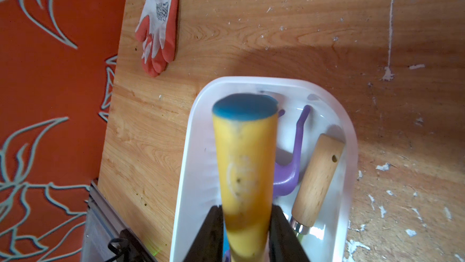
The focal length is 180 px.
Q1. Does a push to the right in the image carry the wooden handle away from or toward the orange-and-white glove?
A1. away from

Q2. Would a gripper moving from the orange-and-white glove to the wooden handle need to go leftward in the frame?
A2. no

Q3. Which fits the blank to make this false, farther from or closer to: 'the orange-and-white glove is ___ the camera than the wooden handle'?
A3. closer to

